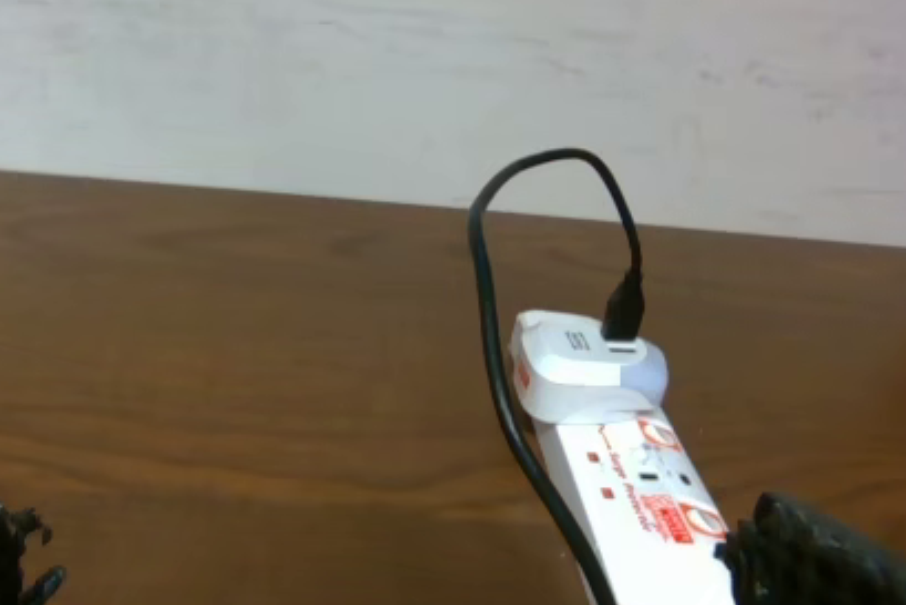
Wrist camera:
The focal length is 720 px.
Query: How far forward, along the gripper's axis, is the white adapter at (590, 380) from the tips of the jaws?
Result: For the fingertips to be even with the white adapter at (590, 380), the arm must advance 22.4 cm.
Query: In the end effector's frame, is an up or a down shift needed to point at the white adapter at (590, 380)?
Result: For pointing at the white adapter at (590, 380), the required vertical shift in the tool frame is down.
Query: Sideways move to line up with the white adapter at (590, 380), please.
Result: Taken left-right from the claw, the white adapter at (590, 380) is located 10.5 cm to the right.
